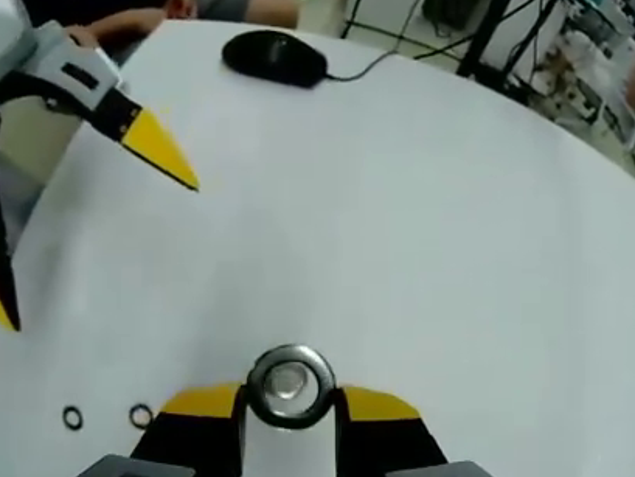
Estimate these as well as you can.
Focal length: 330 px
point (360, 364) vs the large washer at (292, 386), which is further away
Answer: The farther one is point (360, 364).
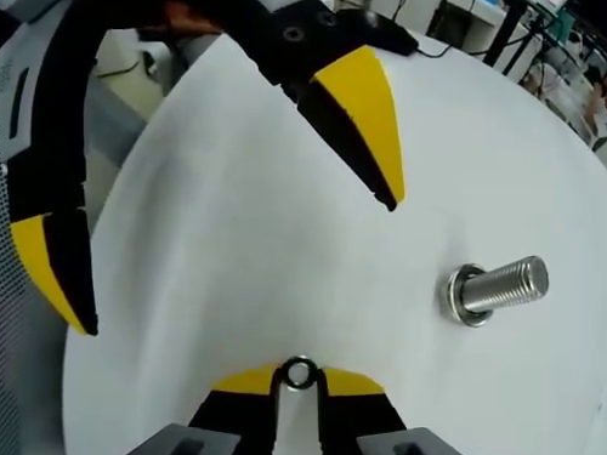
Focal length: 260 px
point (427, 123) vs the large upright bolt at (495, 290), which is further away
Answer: The farther one is point (427, 123).
